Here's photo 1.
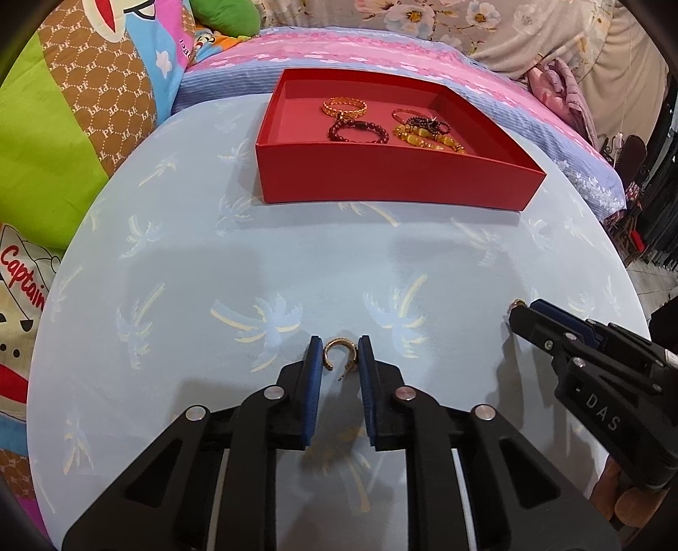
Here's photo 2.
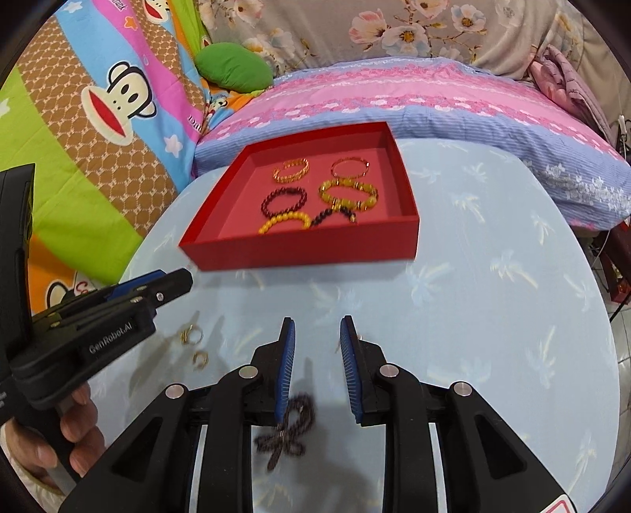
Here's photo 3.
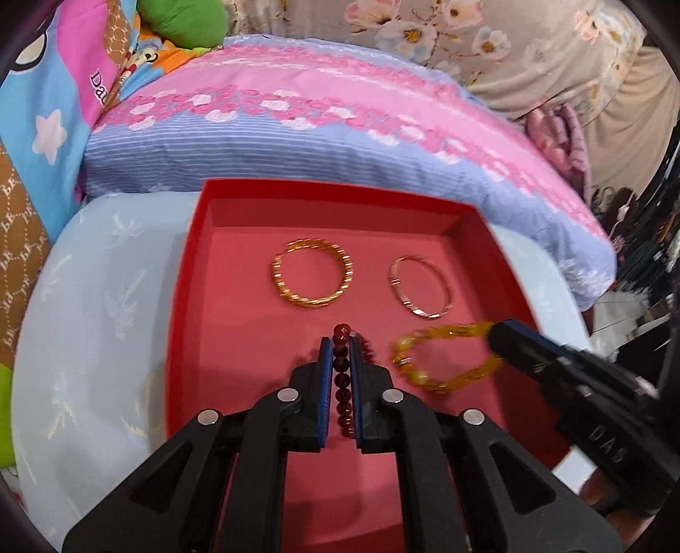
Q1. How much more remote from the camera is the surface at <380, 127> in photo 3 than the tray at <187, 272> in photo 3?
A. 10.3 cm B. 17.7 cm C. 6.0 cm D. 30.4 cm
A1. B.

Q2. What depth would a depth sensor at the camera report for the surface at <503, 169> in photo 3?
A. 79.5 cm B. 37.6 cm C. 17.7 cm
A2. B.

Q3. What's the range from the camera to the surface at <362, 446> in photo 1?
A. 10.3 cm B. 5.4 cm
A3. A.

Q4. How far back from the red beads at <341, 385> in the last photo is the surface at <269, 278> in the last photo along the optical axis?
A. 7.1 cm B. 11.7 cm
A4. A.

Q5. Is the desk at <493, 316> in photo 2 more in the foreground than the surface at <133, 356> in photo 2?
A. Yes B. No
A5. A.

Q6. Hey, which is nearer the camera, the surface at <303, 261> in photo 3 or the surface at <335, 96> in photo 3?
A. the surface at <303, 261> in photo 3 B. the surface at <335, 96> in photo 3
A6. A.

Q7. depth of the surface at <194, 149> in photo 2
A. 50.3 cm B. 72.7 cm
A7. A.

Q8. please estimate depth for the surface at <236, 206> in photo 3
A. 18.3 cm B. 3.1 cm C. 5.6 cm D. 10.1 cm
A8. A.

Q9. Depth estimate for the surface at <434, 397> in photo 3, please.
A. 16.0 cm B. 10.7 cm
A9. A.

